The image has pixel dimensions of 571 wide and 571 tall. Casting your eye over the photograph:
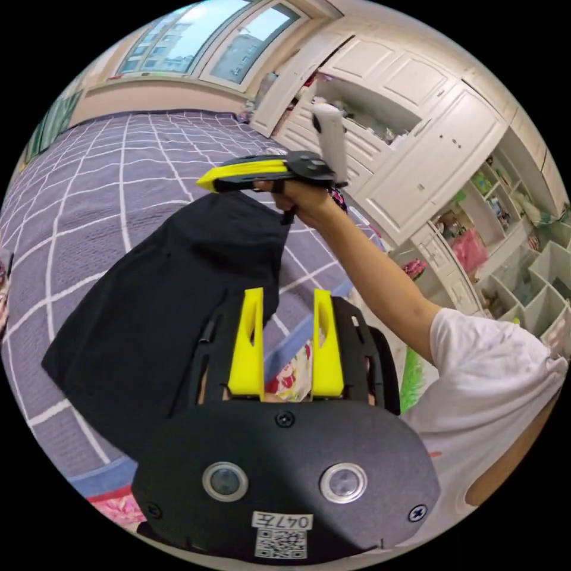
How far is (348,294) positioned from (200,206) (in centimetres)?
55.7

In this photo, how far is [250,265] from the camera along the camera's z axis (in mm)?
380

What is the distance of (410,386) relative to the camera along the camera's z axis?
1051 millimetres

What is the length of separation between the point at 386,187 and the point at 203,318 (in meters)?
1.489

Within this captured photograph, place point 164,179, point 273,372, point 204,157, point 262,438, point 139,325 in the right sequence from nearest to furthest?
point 262,438 → point 139,325 → point 273,372 → point 164,179 → point 204,157

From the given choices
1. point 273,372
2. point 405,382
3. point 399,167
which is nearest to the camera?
point 273,372

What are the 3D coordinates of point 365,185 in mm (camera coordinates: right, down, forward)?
(637, -856, 1135)

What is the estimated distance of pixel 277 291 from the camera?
0.382 m

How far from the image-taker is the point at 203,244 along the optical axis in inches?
13.42

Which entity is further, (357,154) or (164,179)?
(357,154)

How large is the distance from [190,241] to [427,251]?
160.0 cm

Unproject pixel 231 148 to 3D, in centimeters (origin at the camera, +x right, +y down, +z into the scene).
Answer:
(-37.4, -93.4, 83.6)

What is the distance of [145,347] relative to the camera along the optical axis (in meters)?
0.189

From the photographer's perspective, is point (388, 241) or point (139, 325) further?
point (388, 241)

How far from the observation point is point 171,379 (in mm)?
189

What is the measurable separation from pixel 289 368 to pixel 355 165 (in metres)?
1.535

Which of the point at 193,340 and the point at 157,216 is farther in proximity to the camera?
the point at 157,216

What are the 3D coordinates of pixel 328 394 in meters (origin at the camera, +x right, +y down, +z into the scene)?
(0.017, 0.044, 0.062)

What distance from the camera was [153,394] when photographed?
16.0 cm

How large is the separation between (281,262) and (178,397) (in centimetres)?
40.2

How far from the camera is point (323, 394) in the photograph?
0.062 metres

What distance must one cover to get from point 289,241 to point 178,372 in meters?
0.487

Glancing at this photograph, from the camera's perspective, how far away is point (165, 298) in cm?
24.5
